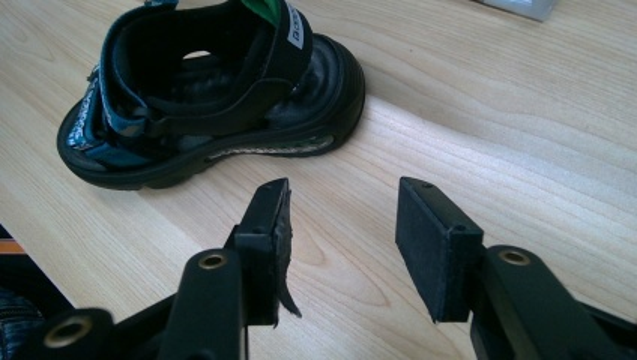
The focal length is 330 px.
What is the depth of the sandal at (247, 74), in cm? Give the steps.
Actual size ≈ 17.6 cm
Edges: (68, 113), (349, 53)
Size in the image = √((349 − 68)² + (113 − 53)²) = 287 px
Distance = focal length × actual size ÷ size in the image = 330 × 17.6 ÷ 287 = 20.2 cm
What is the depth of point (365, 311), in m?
0.170
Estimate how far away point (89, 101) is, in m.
0.171
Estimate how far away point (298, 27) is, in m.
0.136
